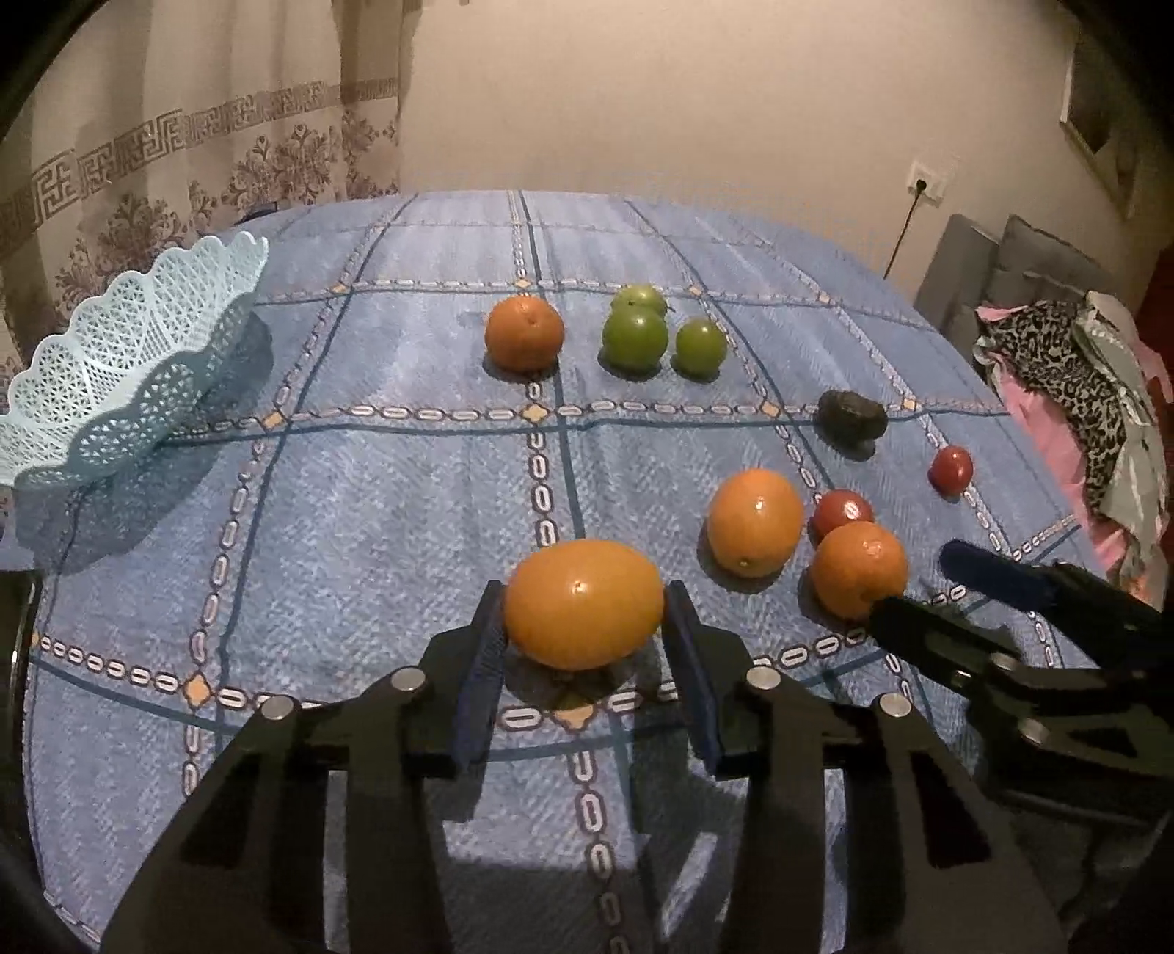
Suppose both were swapped for identical balls at the same spots. Which ball would appear larger, the orange @ <585, 604> or the green tomato @ <633, 332>?
Answer:
The orange
Calling sorted(objects, key=lambda o: o.y) on pixel coordinates with y pointing down, which is last, the orange @ <585, 604> or the green tomato @ <633, 332>?
Answer:
The orange
If you're looking at the green tomato @ <633, 332> in the image and want to look at the small red fruit @ <952, 472> next, which way do you shift your gaze, right or left?
Answer:
Right
Suppose a toy car drives from the small red fruit @ <952, 472> straight to the photo's left side. Does it have to cross the middle of the photo?
Answer:
Yes
A robot ignoring depth compares the image sizes of the orange @ <585, 604> and the green tomato @ <633, 332>. Would it underestimate or overestimate the true size of the orange @ <585, 604> relative to the green tomato @ <633, 332>?
Answer:
Overestimate
